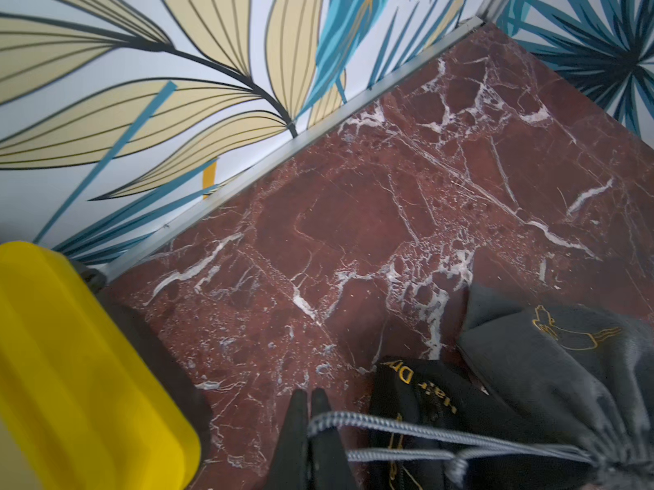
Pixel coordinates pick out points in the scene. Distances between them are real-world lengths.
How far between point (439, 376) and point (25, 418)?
0.27 m

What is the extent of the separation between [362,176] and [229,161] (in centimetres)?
18.6

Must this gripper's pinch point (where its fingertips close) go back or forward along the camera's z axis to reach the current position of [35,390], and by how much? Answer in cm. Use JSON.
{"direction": "forward", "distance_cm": 2.0}

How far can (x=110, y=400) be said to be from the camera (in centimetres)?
13.3

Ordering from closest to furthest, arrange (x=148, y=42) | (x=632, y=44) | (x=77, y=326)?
(x=77, y=326) < (x=148, y=42) < (x=632, y=44)

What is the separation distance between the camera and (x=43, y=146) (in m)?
0.19

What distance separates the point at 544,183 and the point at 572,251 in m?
0.11

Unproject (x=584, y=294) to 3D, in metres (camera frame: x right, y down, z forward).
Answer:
(0.349, 0.063, 0.402)

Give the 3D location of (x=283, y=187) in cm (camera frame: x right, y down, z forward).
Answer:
(-6.2, -7.5, 37.6)

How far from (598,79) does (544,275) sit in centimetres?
44.5

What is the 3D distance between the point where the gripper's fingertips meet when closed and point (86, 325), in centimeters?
14.0

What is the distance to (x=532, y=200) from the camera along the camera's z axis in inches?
17.41

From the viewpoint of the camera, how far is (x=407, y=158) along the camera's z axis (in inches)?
16.88

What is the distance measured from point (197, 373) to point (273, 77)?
32.0 centimetres

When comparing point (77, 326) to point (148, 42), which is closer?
point (77, 326)

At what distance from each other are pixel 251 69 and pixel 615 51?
2.200ft

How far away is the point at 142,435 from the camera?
13.3 cm

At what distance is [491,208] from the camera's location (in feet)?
1.39

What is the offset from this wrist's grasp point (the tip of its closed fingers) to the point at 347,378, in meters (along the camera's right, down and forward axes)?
(0.028, 0.090, 0.215)

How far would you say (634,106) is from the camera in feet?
1.84

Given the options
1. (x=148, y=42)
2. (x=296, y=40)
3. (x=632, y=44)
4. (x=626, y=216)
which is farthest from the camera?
(x=632, y=44)

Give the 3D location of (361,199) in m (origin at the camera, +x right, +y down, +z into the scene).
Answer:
(0.047, -0.060, 0.391)

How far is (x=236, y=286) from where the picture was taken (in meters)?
0.32

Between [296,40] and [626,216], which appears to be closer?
[296,40]

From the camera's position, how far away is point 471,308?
0.36m

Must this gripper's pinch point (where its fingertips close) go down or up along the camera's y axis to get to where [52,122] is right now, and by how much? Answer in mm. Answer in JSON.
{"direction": "up", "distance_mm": 133}

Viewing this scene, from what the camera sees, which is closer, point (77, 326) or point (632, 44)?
point (77, 326)
